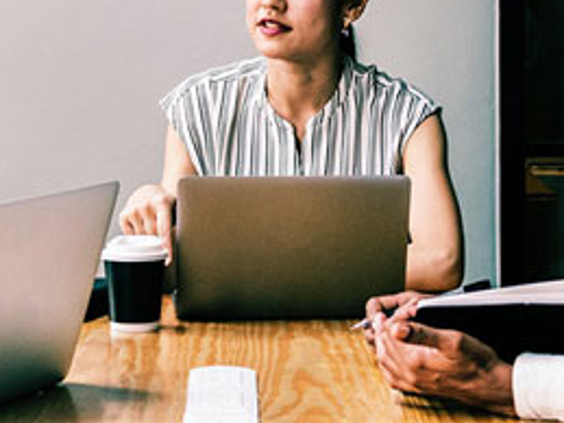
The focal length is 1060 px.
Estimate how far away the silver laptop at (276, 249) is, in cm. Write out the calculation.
Opposite edges: (172, 250), (407, 249)
True size ≈ 36.7 cm
Apparent size = sqrt((407 - 172)^2 + (250 - 249)^2) = 235 px
Depth = focal length * true size / apparent size = 1060 * 36.7 / 235 = 165.5 cm
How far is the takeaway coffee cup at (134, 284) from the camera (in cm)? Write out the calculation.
Opposite edges: (134, 235), (134, 332)
True size ≈ 14.5 cm
Apparent size = 332 - 235 = 97 px
Depth = focal length * true size / apparent size = 1060 * 14.5 / 97 = 158.5 cm
